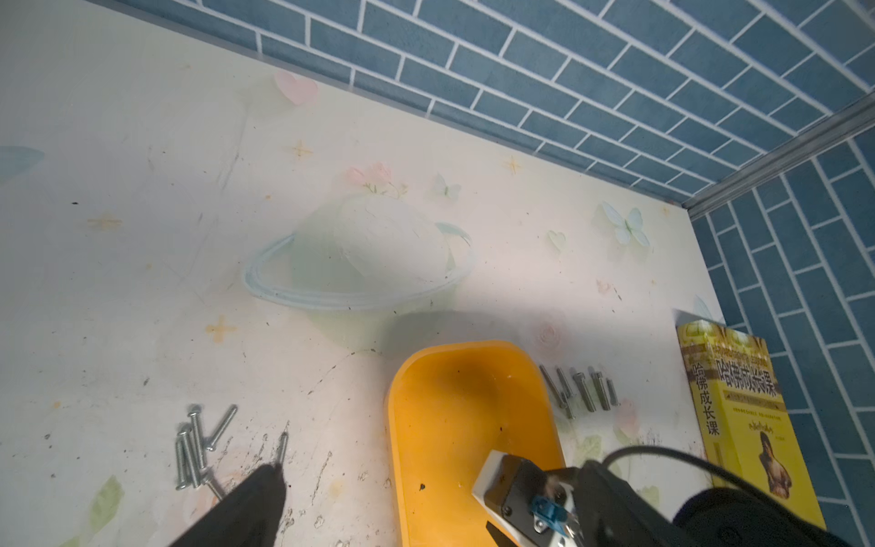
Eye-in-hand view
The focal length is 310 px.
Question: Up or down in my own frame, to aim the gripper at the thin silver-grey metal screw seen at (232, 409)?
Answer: Move down.

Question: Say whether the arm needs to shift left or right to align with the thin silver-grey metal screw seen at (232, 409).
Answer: The thin silver-grey metal screw seen at (232, 409)? left.

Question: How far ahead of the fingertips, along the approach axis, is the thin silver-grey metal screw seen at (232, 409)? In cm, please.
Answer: About 13.1cm.

